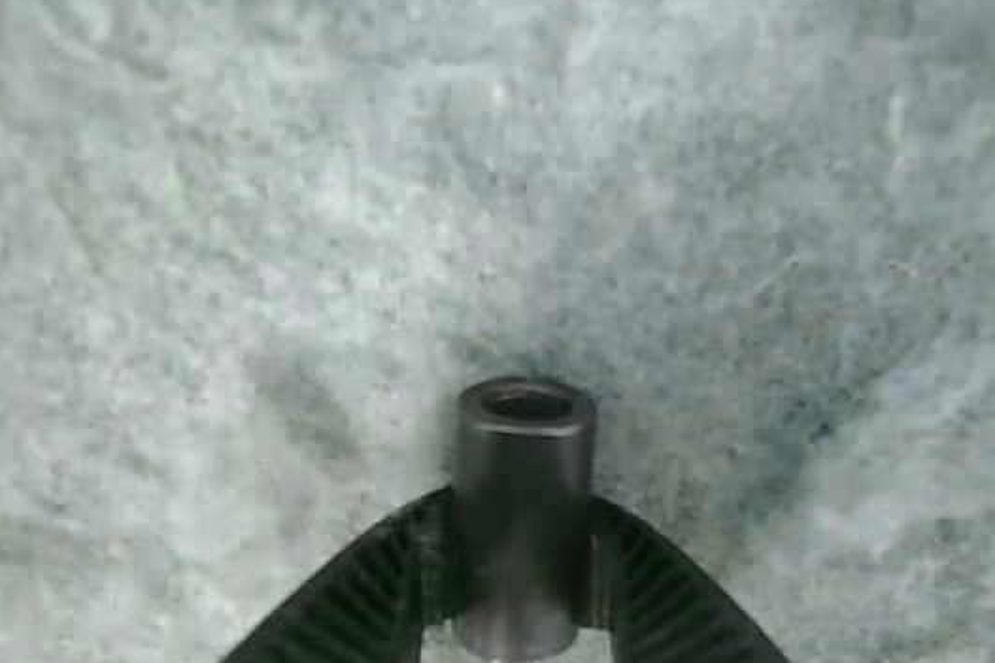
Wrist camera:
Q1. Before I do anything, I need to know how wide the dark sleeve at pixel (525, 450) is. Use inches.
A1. 0.7 in.

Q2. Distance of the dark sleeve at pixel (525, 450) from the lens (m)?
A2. 0.102 m.

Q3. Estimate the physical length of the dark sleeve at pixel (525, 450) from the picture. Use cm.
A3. 3.8 cm.

